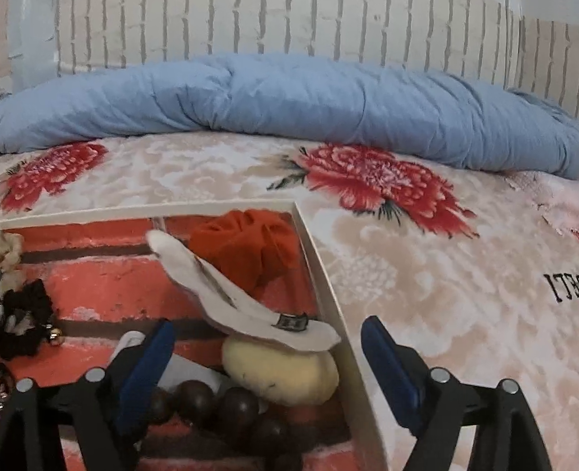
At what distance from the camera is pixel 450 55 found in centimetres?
70.3

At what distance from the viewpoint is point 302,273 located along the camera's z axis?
0.689 ft

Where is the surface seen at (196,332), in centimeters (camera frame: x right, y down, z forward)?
(-5.9, 6.2, 16.2)

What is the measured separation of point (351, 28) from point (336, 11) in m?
0.074

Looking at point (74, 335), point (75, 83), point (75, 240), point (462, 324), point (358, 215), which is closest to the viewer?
point (74, 335)

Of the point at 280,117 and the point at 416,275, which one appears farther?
the point at 280,117

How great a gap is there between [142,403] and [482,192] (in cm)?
55.1

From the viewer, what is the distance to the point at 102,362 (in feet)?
0.425

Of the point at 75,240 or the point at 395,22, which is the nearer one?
the point at 75,240

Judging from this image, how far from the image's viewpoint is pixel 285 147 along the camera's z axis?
1.471 feet

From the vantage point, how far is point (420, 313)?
185 millimetres

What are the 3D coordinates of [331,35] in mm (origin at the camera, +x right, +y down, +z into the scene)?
(148, -634, 701)

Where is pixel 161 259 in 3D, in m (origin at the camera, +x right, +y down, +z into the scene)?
(-0.068, 0.013, 0.136)

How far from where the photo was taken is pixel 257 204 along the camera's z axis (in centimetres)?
23.2

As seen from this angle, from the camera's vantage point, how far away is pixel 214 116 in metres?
0.447

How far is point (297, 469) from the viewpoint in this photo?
92 mm

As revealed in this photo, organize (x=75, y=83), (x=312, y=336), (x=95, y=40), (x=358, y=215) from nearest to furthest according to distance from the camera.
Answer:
(x=312, y=336) < (x=358, y=215) < (x=75, y=83) < (x=95, y=40)

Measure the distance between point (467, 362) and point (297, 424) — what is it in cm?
12.6

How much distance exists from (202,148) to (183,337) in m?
0.336

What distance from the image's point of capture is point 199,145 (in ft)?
1.384

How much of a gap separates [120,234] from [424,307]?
0.864 ft

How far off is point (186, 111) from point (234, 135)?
103 mm

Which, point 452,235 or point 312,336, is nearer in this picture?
point 312,336
